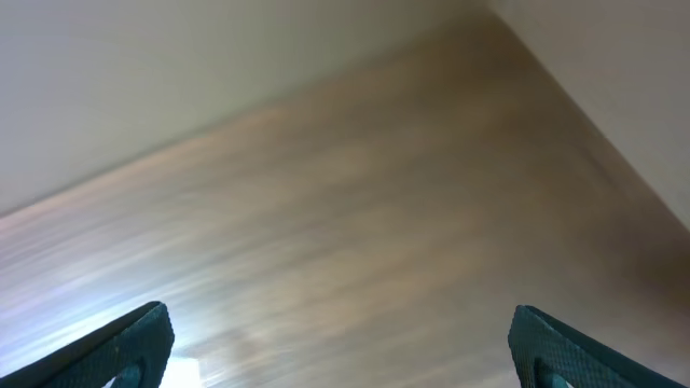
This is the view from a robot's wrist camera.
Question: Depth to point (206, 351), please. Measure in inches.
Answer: Roughly 18.0 in from the viewpoint.

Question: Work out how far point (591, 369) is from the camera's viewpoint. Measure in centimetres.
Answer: I'd say 6.5 cm.

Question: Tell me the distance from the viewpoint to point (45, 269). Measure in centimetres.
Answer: About 53.3 cm.

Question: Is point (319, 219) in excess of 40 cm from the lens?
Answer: yep

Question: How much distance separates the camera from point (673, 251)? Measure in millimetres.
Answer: Estimated at 425 mm.

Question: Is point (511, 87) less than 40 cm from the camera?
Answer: nope

